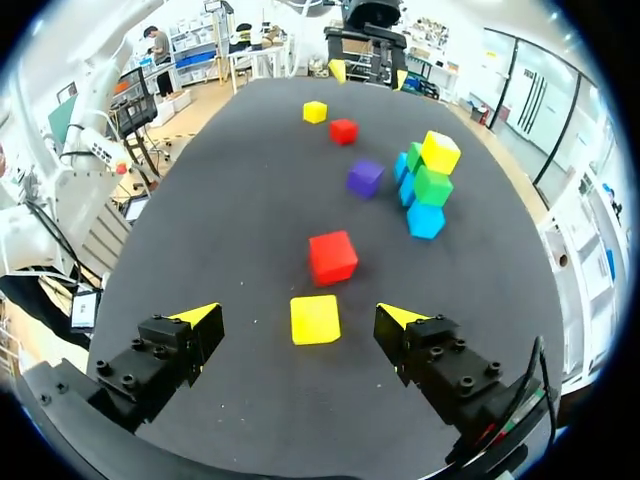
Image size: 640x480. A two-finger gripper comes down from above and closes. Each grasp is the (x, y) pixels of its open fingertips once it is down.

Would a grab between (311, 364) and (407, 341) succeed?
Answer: No

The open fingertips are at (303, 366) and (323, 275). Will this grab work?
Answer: No

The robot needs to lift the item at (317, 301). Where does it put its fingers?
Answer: [[278, 328], [347, 320]]

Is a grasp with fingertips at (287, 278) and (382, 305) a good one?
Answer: No

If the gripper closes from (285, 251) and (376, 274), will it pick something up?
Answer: Yes

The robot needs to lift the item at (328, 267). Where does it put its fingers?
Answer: [[298, 271], [358, 256]]

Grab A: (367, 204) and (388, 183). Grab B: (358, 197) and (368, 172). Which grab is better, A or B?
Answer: B

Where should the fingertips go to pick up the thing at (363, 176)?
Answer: [[346, 173], [383, 194]]

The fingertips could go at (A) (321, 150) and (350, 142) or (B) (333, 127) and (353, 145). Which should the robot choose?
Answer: B

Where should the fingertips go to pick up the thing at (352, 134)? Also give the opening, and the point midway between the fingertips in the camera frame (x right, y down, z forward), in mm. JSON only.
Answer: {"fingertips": [[331, 140], [358, 135]], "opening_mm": 53, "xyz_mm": [60, -147, 298]}

